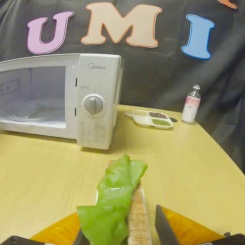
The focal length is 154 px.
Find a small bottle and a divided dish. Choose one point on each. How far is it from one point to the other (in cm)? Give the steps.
Small bottle: pixel (191, 104), depth ≈ 62.1 cm
Divided dish: pixel (152, 119), depth ≈ 63.3 cm
Offset across the image ≈ 19.9 cm
Depth offset = 63.3 − 62.1 = 1.2 cm
Straight-line distance = √(offset across the image² + depth offset²) = √(19.9² + 1.2²) = 19.9 cm
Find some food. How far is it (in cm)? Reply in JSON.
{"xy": [118, 213], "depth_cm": 11.2}
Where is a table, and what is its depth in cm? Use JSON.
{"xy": [19, 185], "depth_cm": 25.7}
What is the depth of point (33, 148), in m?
0.372
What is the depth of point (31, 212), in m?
0.212
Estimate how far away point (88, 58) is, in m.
0.260
